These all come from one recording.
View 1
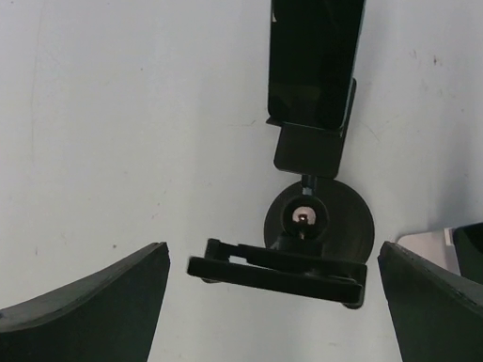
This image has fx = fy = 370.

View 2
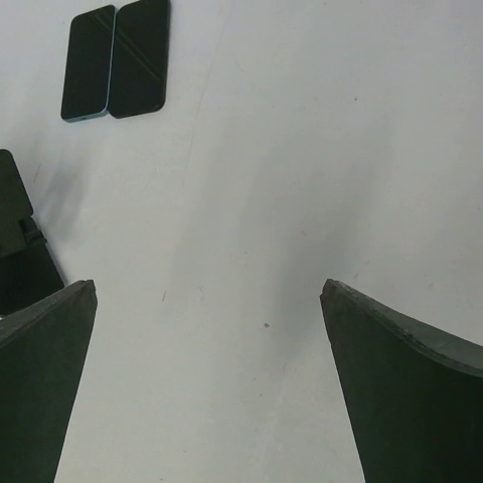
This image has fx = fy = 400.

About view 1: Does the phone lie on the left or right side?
right
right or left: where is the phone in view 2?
left
